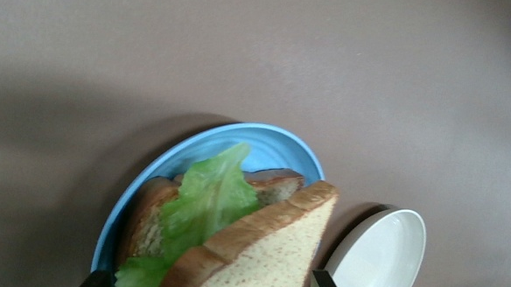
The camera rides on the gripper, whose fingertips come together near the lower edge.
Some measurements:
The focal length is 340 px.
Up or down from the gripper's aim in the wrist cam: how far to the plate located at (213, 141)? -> Nudge it 6.1cm up.
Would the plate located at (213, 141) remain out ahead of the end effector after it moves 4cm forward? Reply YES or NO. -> YES.
